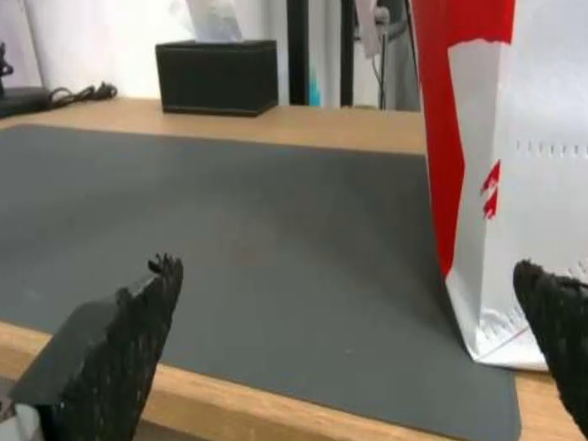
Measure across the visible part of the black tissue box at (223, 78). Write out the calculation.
Actual size ≈ 22.9 cm
Edge pixels: (159, 79), (277, 78)
Size in pixels = sqrt((277 - 159)^2 + (79 - 78)^2) = 118 px
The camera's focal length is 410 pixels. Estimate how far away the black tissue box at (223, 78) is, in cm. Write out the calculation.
Depth = focal length * actual size / size in pixels = 410 * 22.9 / 118 = 79.6 cm
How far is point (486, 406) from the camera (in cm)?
21.4
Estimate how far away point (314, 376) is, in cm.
23.6
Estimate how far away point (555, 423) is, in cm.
20.5
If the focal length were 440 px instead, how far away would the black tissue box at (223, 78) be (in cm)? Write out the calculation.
Depth = focal length * actual size / size in pixels = 440 * 22.9 / 118 = 85.4 cm
